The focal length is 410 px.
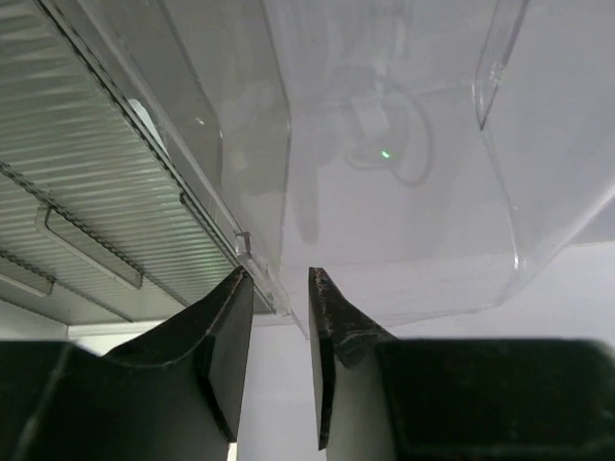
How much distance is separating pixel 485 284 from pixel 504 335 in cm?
9.7

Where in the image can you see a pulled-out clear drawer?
(405, 185)

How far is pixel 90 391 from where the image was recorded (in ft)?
0.13

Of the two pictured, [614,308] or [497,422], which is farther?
[614,308]

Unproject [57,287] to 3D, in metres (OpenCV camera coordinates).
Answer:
(-0.180, 0.041, 0.283)

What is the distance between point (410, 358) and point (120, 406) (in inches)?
1.37

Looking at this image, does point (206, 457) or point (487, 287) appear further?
point (487, 287)

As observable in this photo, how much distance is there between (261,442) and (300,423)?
0.07 metres

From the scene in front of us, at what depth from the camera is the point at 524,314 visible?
730mm

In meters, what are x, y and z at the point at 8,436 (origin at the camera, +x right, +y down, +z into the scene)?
(-0.023, 0.016, 0.030)

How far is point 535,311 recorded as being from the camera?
2.395ft

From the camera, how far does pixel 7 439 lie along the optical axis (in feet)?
0.10

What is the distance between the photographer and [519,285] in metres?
0.76

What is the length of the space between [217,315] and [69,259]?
0.26 metres

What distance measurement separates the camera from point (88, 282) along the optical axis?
0.32 metres

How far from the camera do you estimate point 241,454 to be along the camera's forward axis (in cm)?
67.6

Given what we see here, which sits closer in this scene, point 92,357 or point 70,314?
point 92,357

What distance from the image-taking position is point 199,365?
0.232 ft
